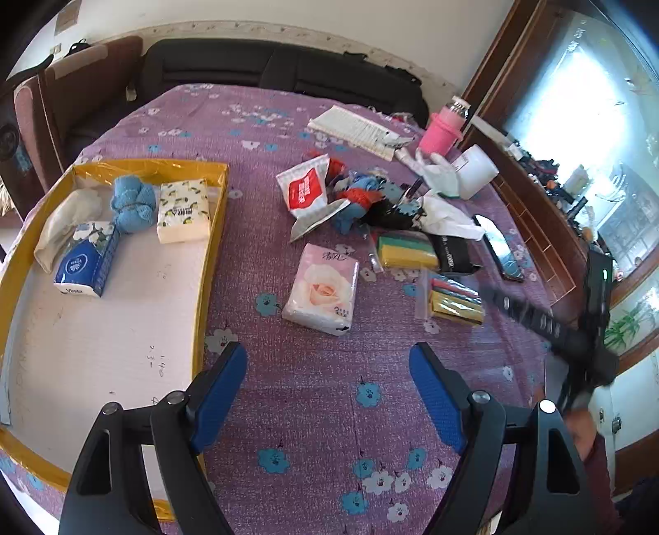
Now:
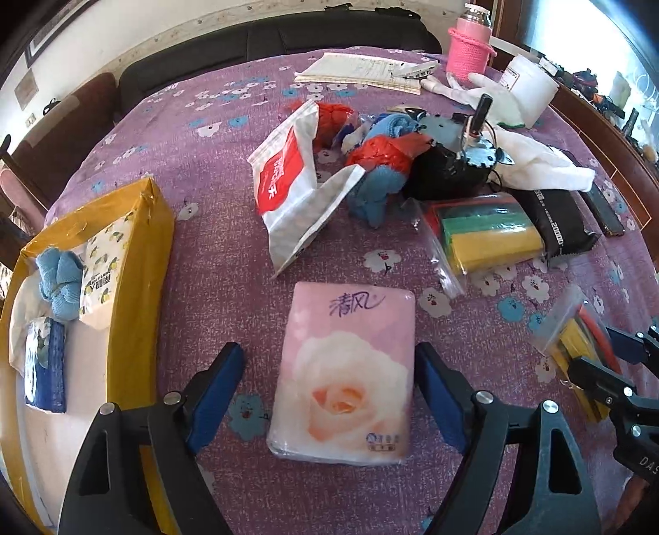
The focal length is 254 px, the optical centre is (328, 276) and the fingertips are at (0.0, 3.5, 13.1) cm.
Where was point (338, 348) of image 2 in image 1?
[325, 270]
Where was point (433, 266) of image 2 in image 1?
[370, 257]
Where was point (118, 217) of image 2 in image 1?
[192, 178]
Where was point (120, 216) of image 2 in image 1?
[195, 178]
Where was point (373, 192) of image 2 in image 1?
[347, 214]
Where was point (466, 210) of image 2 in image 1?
[394, 235]
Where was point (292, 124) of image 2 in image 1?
[312, 166]
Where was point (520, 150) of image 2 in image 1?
[439, 211]
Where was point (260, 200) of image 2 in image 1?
[290, 202]
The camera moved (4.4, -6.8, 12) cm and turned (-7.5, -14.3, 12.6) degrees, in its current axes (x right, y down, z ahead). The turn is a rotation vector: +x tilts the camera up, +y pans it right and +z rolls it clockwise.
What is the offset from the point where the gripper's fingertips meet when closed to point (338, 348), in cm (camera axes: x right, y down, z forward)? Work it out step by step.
Match in image 1: (325, 270)
Lens distortion: small
Without the rotation = (325, 270) rotated by (7.5, 14.3, -12.6) degrees = (384, 230)
Parallax in y = 230 - 348 = -118 px
Pixels from centre = 230 - 276 = -46 px
Depth = (focal length * move down - pixels from centre * move ahead) / parallax = (254 * (-6.8) - (-46) * 12) / (-118) = (-1727.2 - (-552)) / (-118) = -1175.2 / (-118) = 10.0 cm
Right of the camera = (x - centre x) * depth / focal length = (338 - 328) * 10.0 / 254 = 0.4 cm
Down from the camera = (y - centre y) * depth / focal length = (348 - 276) * 10.0 / 254 = 2.8 cm
Offset = (right, down, depth) - fingertips = (0.4, 2.8, 10.0) - (0.0, 3.5, 13.1) = (0.4, -0.7, -3.1) cm
Between the fingers? maybe
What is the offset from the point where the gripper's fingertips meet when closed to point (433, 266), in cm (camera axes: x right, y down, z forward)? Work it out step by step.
Match in image 1: (370, 257)
Lens distortion: small
Without the rotation = (370, 257) rotated by (7.5, 14.3, -12.6) degrees = (431, 203)
Parallax in y = 203 - 266 = -63 px
Pixels from centre = 203 - 276 = -73 px
Depth = (focal length * move down - pixels from centre * move ahead) / parallax = (254 * (-6.8) - (-73) * 12) / (-63) = (-1727.2 - (-876)) / (-63) = -851.2 / (-63) = 13.5 cm
Right of the camera ≈ 6.0 cm
Down from the camera ≈ -0.6 cm
Offset = (right, down, depth) - fingertips = (6.0, -0.6, 13.5) - (0.0, 3.5, 13.1) = (6.0, -4.1, 0.4) cm
Between the fingers? no
